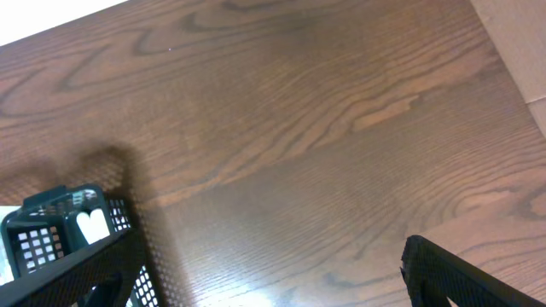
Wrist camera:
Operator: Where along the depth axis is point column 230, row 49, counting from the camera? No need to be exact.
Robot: approx. 46 cm
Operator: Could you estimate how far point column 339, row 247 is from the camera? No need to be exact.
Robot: approx. 41 cm
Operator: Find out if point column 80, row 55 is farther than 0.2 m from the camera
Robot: yes
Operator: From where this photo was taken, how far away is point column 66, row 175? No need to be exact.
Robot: approx. 43 cm
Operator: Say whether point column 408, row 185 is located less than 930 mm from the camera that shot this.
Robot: yes
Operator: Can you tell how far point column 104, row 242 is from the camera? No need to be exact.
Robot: approx. 8 cm
